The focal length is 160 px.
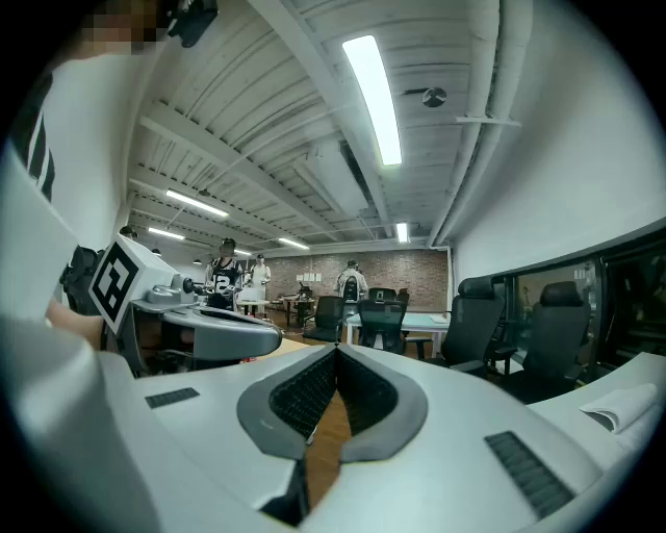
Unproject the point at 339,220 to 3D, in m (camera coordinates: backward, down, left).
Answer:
(-3.774, -1.116, -0.099)

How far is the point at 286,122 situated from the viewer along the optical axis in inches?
54.15

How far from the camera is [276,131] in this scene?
1483mm

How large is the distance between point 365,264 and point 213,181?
13.114 feet

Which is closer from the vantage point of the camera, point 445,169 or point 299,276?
point 445,169

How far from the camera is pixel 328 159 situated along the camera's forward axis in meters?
1.686

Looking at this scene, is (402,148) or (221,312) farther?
(402,148)

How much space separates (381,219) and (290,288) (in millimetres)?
3298

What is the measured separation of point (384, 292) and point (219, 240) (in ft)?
16.268

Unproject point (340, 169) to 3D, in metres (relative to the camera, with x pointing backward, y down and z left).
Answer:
(-1.828, -1.233, -0.065)

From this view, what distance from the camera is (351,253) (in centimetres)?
445.2

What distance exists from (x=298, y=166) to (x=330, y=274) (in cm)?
307.3

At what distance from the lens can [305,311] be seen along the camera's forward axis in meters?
3.679

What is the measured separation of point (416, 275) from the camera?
153.15 inches

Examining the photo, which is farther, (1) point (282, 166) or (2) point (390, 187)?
(2) point (390, 187)

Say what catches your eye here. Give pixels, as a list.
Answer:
- book (622, 407)

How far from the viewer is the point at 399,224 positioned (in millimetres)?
2733

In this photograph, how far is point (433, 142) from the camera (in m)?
1.485
